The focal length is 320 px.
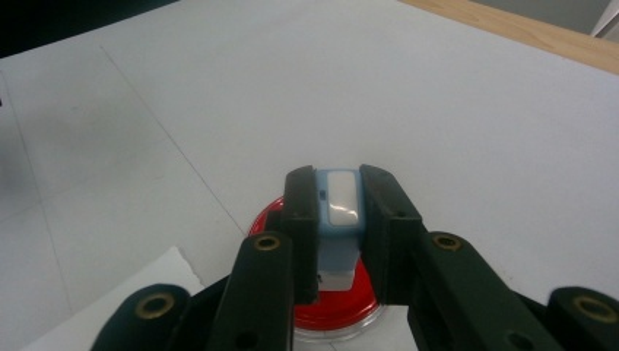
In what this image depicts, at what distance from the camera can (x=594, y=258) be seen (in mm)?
158

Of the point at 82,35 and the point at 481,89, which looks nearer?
the point at 481,89

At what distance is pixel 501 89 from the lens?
24.9 cm

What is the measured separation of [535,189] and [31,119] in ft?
1.264

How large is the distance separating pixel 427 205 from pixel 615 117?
6.26 inches

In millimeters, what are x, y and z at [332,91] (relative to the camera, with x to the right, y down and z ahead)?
(19, -69, 264)

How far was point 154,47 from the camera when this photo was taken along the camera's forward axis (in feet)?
1.096

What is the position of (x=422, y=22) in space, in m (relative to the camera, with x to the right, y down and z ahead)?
(0.118, -0.158, 0.328)

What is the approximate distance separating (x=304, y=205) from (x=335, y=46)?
0.875 feet

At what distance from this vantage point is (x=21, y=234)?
7.63 inches

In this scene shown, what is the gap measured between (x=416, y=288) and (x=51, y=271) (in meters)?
0.200

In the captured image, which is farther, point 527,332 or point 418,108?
point 418,108

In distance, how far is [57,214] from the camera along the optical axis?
0.664ft

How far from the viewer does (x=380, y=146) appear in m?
0.219

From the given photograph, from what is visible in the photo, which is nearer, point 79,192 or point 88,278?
point 88,278

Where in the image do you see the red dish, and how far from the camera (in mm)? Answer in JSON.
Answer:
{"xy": [336, 310], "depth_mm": 139}

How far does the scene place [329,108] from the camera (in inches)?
9.82

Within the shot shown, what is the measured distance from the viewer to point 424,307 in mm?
69
